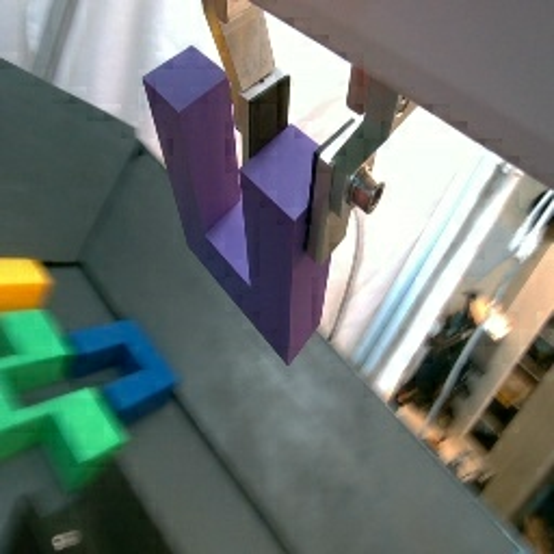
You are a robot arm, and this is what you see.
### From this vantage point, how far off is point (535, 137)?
6.0 cm or so.

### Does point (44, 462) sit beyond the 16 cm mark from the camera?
yes

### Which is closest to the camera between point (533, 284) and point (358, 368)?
Point (358, 368) is closest.

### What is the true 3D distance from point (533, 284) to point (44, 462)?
I'd say 306.3 cm.

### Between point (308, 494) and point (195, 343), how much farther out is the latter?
7.1 cm farther.

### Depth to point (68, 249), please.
I'd say 52.0 cm.

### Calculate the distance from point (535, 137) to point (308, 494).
Straight line: 42.9 cm.

